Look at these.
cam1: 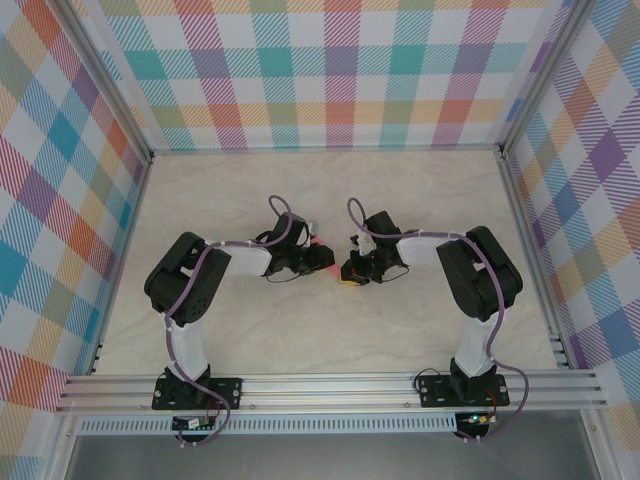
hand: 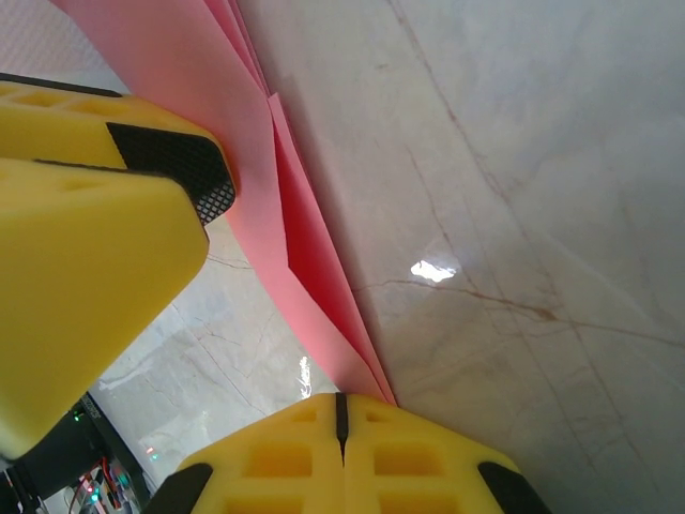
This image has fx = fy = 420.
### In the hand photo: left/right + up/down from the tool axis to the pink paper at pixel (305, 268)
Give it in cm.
Roughly 0.8 cm left and 3.3 cm up.

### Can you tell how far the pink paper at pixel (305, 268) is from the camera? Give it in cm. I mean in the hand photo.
The camera is 8.6 cm from the pink paper at pixel (305, 268).

